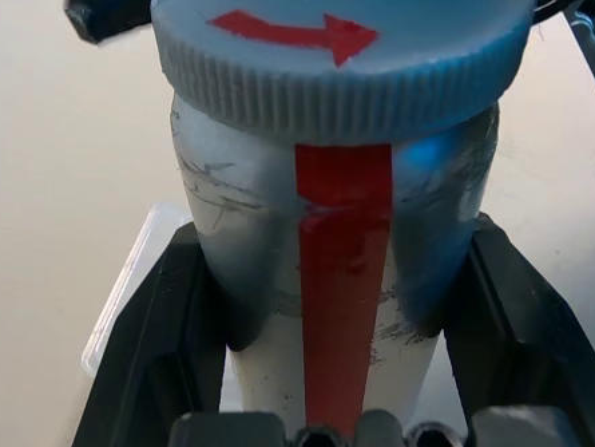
Query: The bottle at pixel (x=332, y=216) is how far from the camera?
Result: 7.3 centimeters
Query: Which has more distance from the camera: the surface at (x=543, y=98) or the surface at (x=504, y=38)?
Result: the surface at (x=543, y=98)
Query: Depth of the surface at (x=570, y=394) from the viewer?
Result: 7.1 centimeters
Query: how far is the bottle at pixel (x=332, y=216) from the surface at (x=504, y=38) in real life
Result: 3.1 centimeters
Query: The surface at (x=590, y=446) is how far from the surface at (x=543, y=98)?
Result: 37.7 centimeters
